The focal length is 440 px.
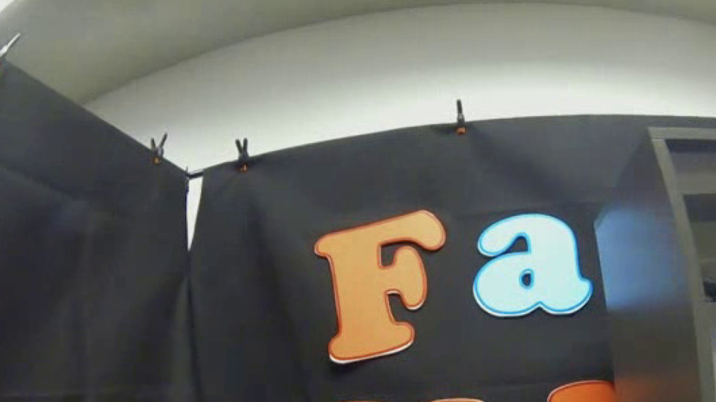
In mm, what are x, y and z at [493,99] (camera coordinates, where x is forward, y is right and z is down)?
(1433, 444, -424)

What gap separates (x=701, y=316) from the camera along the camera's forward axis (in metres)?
0.273

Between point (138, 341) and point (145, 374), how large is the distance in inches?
2.93

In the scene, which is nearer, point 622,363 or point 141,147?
point 622,363

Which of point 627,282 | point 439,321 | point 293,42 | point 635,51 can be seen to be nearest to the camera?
point 627,282

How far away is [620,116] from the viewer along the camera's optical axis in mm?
955

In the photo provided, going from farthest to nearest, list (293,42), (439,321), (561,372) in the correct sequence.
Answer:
1. (293,42)
2. (439,321)
3. (561,372)

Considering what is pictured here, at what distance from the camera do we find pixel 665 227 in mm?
349

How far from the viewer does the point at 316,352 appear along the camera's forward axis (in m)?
0.880

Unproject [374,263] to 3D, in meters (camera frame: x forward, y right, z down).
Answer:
(0.934, 0.036, 0.155)

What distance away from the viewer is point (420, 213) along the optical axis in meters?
0.962

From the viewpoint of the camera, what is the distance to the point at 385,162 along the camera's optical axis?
3.514ft

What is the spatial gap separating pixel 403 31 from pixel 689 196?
166.6 centimetres

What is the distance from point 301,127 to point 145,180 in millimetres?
700

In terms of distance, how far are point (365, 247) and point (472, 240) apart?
237mm

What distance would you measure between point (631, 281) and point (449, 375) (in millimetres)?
443

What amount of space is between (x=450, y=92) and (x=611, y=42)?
30.49 inches

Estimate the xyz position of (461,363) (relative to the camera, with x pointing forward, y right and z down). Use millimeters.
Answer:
(763, 197, 357)

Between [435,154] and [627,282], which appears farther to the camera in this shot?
[435,154]

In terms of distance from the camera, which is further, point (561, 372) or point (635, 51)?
point (635, 51)

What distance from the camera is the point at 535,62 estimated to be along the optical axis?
1.516 m

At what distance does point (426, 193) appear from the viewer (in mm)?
990

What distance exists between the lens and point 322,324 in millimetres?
904
